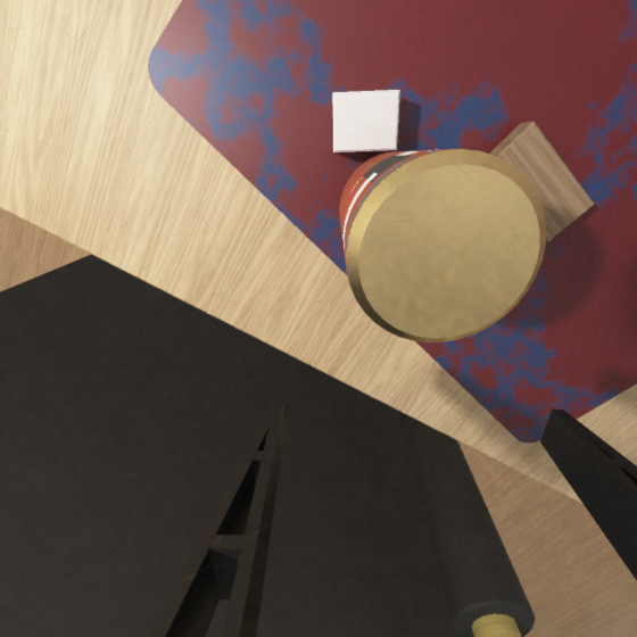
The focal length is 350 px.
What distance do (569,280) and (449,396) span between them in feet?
0.393

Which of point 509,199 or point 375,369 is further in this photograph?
point 375,369

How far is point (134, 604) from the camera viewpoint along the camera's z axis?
36.4cm

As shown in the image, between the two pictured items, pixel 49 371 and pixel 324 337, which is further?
pixel 49 371

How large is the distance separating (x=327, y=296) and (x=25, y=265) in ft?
3.737

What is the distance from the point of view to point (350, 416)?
839mm

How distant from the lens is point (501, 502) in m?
1.346

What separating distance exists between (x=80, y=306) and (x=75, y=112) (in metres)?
0.561

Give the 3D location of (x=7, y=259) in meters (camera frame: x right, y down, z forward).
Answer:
(-0.885, -0.167, 1.001)

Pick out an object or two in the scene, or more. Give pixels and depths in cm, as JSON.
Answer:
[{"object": "block", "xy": [545, 176], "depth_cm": 20.0}, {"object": "can", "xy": [440, 241], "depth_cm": 11.3}]

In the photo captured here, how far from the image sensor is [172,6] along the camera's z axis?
0.613ft

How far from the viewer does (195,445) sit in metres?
0.554

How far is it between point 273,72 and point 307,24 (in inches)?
1.13

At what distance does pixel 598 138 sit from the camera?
205 millimetres

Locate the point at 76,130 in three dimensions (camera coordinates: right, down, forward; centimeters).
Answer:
(-14.7, -11.4, 21.3)

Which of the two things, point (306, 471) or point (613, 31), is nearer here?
point (613, 31)

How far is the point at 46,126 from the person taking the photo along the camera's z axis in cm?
21.3

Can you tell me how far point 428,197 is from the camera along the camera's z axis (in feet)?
0.353
